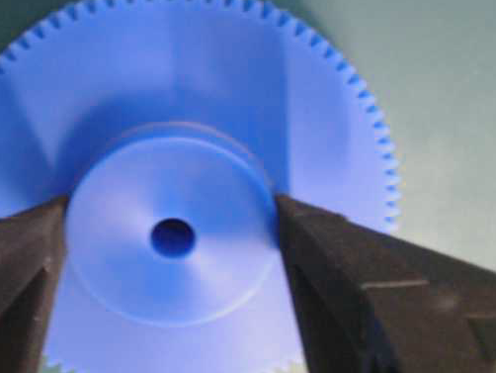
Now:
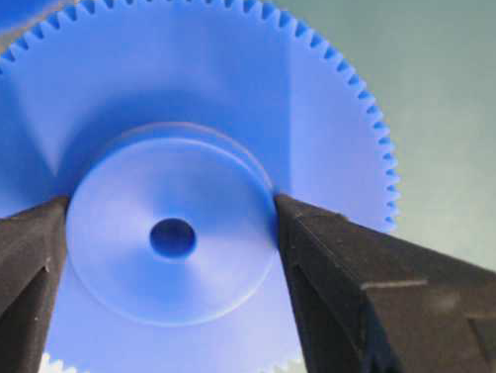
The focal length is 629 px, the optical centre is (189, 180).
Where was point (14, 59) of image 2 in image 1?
moved
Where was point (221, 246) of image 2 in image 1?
moved
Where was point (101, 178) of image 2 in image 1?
moved
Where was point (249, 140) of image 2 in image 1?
moved
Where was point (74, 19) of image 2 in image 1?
moved
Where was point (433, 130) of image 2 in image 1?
hidden
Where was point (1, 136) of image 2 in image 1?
moved
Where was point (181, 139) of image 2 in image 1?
moved
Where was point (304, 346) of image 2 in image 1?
on the gripper
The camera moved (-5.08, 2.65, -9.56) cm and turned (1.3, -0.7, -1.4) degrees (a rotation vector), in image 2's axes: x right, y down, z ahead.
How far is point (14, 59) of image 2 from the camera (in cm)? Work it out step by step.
In image 1: it moved, so can't triangulate
Depth: about 15.5 cm
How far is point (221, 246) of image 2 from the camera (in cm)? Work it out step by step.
In image 1: it moved, so can't triangulate
Depth: about 15.5 cm
